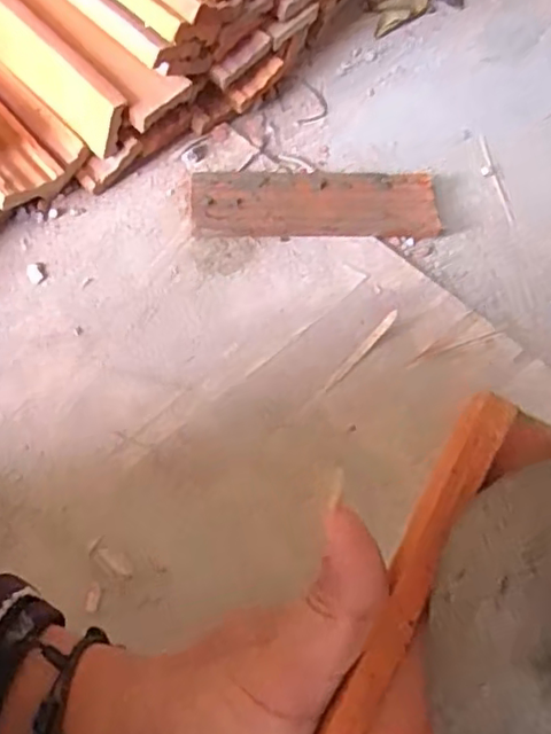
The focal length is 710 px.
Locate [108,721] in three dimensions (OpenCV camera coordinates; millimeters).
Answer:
(-51, 106, 223)

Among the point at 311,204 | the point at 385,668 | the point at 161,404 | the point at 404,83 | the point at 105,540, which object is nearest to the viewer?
the point at 385,668

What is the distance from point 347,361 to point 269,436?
92mm

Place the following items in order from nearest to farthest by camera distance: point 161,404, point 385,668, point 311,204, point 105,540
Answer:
point 385,668
point 105,540
point 161,404
point 311,204

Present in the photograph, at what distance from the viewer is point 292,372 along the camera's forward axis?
58.6 cm

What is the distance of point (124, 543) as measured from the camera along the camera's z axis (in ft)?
1.673

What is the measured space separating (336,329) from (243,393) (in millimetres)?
98

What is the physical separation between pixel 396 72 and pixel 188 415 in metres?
0.431

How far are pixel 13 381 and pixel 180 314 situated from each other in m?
0.145

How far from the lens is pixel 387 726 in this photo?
21.7cm

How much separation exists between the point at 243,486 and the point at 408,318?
20.4 centimetres

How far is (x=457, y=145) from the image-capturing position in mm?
716

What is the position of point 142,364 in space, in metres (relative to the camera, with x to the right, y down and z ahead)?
(-0.107, -0.003, 0.569)

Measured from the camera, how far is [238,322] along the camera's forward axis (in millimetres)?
594

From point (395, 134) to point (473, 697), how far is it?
609 mm

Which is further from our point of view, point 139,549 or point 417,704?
point 139,549

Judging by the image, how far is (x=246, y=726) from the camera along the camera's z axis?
0.685ft

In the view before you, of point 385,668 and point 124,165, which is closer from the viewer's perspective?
point 385,668

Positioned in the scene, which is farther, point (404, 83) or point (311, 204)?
point (404, 83)

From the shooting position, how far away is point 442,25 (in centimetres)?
76.7

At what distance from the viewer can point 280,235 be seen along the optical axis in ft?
2.049

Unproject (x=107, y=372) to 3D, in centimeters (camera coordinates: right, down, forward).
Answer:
(-13.5, 0.3, 56.2)

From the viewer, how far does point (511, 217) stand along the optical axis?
2.270ft
